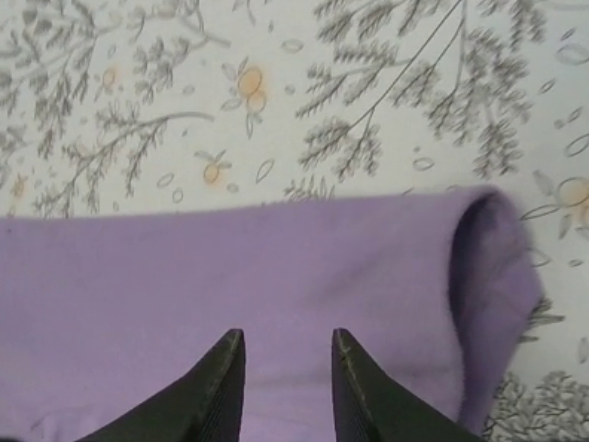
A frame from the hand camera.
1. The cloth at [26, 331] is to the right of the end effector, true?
No
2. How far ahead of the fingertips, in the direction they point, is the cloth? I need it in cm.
About 10.4 centimeters
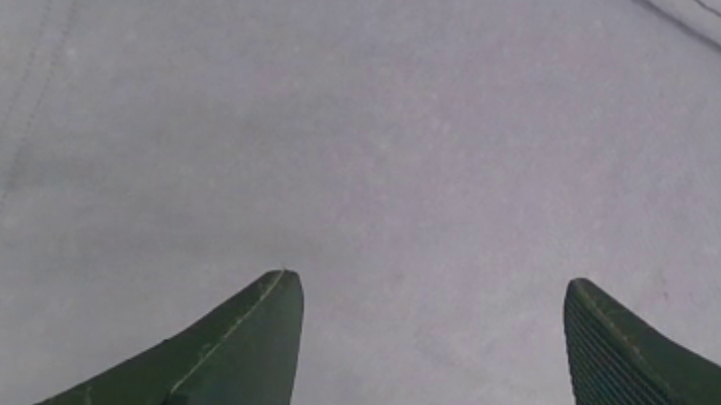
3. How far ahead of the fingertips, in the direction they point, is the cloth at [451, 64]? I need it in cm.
About 10.8 centimeters
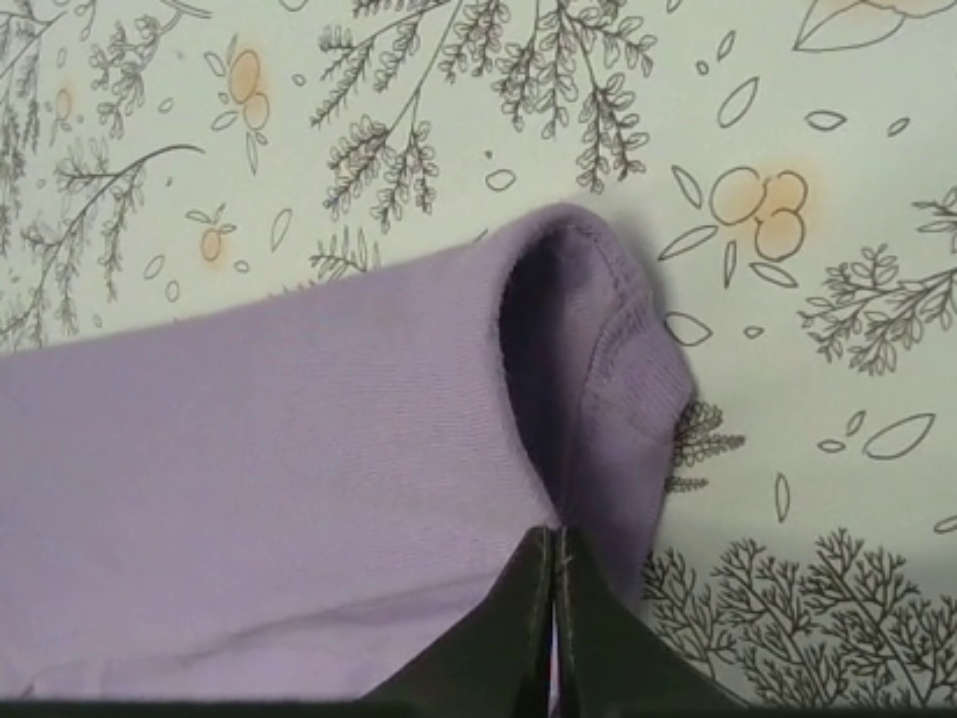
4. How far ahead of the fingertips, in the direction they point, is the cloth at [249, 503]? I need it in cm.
About 4.9 centimeters
